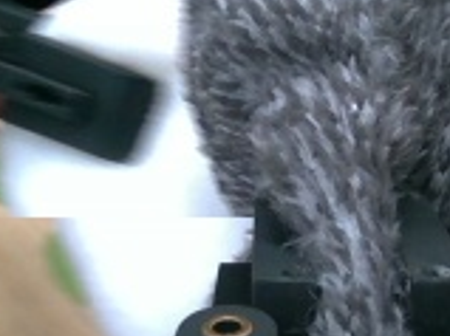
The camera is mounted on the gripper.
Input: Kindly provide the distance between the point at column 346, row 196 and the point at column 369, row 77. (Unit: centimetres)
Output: Approx. 1.8 centimetres
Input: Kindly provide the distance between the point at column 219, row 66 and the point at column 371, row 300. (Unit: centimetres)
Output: Approx. 4.2 centimetres
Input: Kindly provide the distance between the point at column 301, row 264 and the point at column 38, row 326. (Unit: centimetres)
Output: Approx. 23.4 centimetres
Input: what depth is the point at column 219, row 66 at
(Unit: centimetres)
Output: Approx. 9.5 centimetres
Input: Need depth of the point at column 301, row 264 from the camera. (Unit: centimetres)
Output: Approx. 8.3 centimetres
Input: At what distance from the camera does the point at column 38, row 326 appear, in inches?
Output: Approx. 11.4 inches
